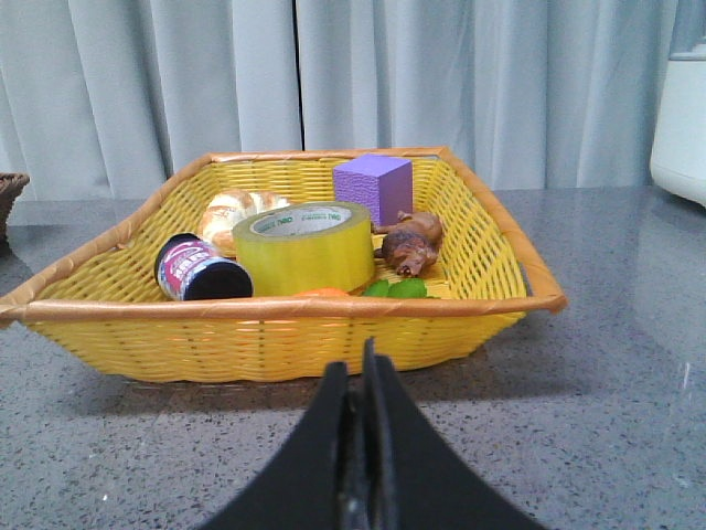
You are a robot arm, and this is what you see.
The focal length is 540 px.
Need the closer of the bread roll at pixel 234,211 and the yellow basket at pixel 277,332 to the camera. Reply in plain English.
From the camera's viewpoint, the closer of the bread roll at pixel 234,211 and the yellow basket at pixel 277,332 is the yellow basket.
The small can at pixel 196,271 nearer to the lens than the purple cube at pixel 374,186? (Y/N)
Y
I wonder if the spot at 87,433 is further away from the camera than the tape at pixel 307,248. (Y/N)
N
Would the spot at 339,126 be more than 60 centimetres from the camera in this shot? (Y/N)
Y
